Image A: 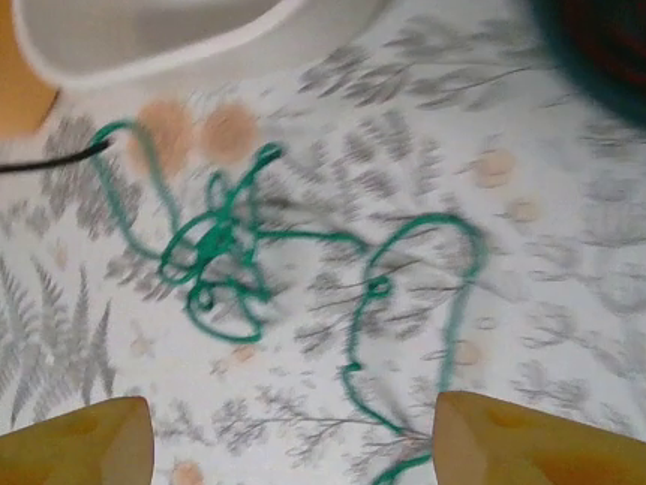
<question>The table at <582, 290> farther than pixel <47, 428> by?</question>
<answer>12.1 cm.</answer>
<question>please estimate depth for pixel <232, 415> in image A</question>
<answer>26.4 cm.</answer>
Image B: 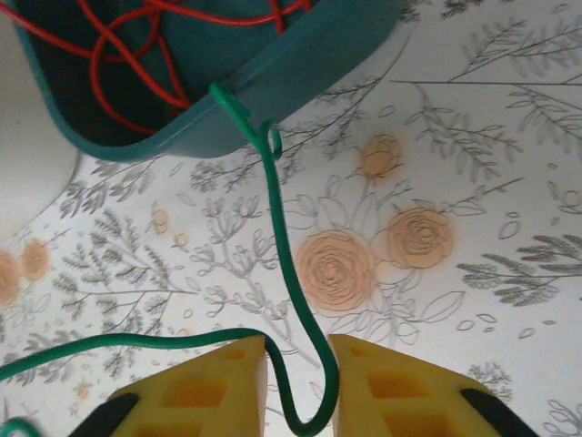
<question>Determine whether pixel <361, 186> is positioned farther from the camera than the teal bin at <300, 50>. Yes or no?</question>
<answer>Yes.</answer>
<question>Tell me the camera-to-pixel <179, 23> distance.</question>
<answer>19.7 cm.</answer>
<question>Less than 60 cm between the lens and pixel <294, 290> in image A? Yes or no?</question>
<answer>Yes.</answer>
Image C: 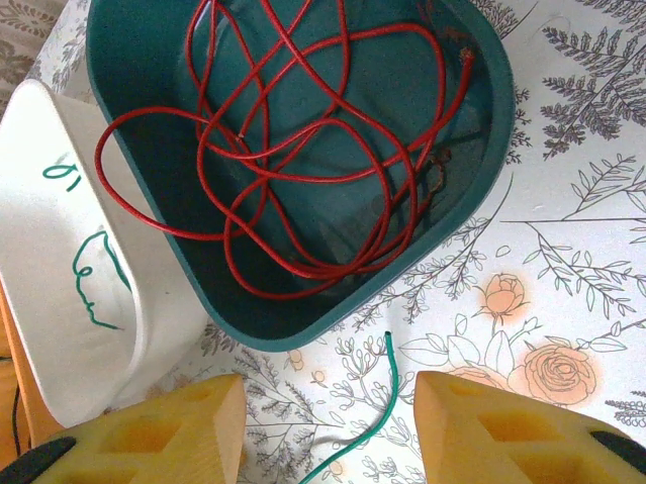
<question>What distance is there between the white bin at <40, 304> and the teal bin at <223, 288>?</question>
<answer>23.6 cm.</answer>
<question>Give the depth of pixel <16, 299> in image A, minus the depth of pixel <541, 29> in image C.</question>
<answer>16.9 cm.</answer>
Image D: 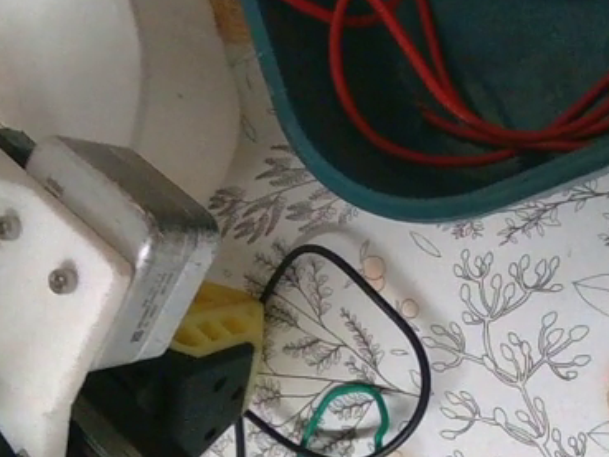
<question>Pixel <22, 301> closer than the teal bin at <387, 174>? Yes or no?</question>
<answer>Yes.</answer>
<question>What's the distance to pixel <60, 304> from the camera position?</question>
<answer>13.8 cm.</answer>
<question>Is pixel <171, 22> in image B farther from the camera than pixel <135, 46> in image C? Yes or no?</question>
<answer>No.</answer>
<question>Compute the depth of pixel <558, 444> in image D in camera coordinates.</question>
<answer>18.8 cm.</answer>
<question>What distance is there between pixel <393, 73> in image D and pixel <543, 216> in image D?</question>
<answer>6.9 cm.</answer>
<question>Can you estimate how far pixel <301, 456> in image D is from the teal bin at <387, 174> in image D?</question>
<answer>12.2 cm.</answer>
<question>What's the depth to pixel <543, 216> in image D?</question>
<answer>19.6 cm.</answer>
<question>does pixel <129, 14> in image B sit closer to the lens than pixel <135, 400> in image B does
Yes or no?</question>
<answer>No.</answer>
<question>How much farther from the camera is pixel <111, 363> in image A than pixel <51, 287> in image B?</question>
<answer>5.4 cm.</answer>
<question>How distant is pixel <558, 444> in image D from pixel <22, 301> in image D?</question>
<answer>15.4 cm.</answer>
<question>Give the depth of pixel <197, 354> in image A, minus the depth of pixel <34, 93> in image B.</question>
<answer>6.8 cm.</answer>
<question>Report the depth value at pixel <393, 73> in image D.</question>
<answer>21.9 cm.</answer>
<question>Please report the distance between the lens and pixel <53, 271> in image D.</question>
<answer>13.7 cm.</answer>
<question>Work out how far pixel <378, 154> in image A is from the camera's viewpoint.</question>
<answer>23.2 cm.</answer>
